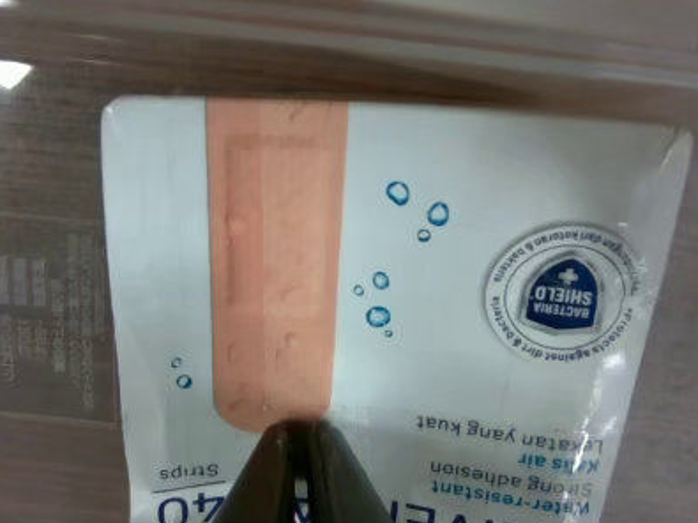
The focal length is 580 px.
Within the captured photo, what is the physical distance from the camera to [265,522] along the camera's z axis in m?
0.062

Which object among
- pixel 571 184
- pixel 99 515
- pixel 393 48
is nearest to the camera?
pixel 571 184

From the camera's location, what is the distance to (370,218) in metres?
0.076

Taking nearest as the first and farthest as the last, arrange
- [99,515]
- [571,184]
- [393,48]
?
[571,184] → [393,48] → [99,515]

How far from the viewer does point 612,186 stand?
2.95 inches

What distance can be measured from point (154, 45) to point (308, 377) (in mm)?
72

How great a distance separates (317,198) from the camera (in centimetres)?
7.5

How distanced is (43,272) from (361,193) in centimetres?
8.4

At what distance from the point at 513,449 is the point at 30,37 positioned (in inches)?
4.50

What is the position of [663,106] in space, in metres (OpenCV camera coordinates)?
(0.064, -0.032, 0.119)

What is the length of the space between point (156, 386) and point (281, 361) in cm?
2.0

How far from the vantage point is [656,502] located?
147 mm

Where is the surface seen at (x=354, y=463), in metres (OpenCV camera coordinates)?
(0.001, 0.027, 0.078)

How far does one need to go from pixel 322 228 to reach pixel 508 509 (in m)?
0.051

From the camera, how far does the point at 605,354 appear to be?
82mm

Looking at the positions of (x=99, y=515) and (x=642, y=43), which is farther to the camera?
(x=99, y=515)

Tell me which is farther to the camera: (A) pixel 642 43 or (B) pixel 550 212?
(A) pixel 642 43

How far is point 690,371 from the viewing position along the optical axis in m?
0.136

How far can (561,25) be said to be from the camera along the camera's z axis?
113 millimetres

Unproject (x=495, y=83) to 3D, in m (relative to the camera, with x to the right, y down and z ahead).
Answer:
(0.029, -0.036, 0.115)

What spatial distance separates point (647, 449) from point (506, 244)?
95mm

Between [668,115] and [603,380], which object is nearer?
[603,380]

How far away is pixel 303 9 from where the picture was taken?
109 millimetres
